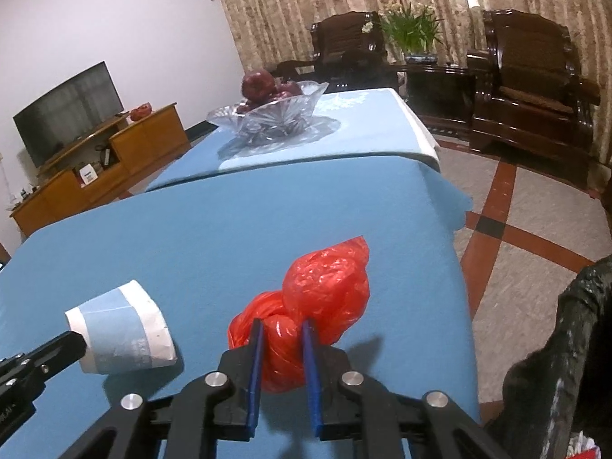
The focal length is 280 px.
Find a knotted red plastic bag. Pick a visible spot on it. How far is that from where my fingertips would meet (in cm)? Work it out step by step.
Where the fingertips would meet: pixel (285, 331), depth ≈ 12.9 cm
Knotted red plastic bag: pixel (326, 284), depth ≈ 11.3 cm
Ahead = object depth − fingertip depth = 11.3 − 12.9 = -1.6 cm
Right of the fingertips ≈ 1.7 cm
Down from the fingertips ≈ -2.4 cm
Distance = √(ahead² + right² + down²) = √((-1.6)² + 1.7² + (-2.4)²) = 3.3 cm
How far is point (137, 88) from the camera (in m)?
2.385
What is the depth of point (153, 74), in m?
2.448
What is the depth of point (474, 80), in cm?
114.0
